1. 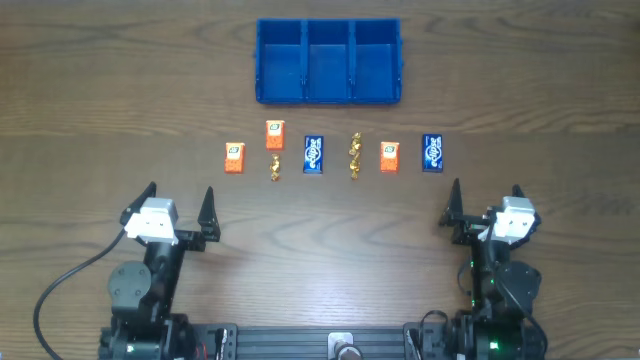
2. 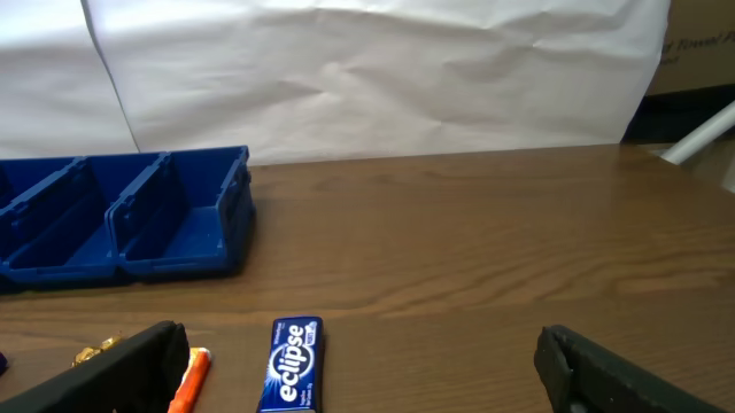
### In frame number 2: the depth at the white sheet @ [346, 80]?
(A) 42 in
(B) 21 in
(B) 21 in

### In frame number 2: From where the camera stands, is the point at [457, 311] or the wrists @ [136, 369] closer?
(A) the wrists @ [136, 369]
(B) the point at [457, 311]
(A) the wrists @ [136, 369]

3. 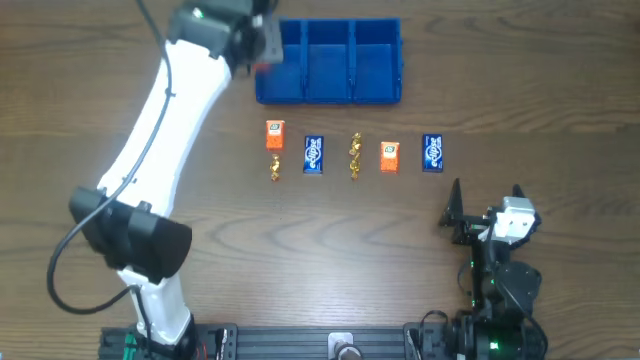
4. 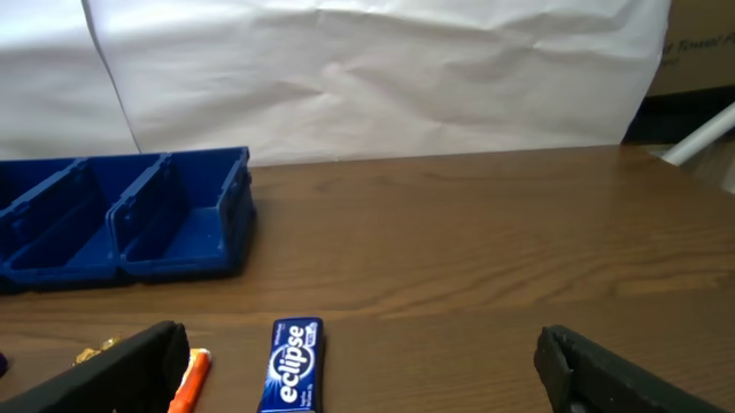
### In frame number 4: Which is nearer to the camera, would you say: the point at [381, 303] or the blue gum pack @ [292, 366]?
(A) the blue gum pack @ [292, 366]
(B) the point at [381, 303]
(A) the blue gum pack @ [292, 366]

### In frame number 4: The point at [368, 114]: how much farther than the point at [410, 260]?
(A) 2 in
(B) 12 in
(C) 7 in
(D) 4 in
(C) 7 in

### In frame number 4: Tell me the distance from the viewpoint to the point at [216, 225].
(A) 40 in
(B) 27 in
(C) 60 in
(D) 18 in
(D) 18 in

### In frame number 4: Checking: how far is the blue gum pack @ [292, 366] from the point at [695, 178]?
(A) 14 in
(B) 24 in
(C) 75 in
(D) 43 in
(B) 24 in

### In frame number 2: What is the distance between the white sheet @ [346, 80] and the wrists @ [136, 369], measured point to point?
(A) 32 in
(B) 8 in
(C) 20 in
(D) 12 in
(C) 20 in

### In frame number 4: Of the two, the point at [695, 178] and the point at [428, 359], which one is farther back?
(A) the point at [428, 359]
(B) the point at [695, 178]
(B) the point at [695, 178]

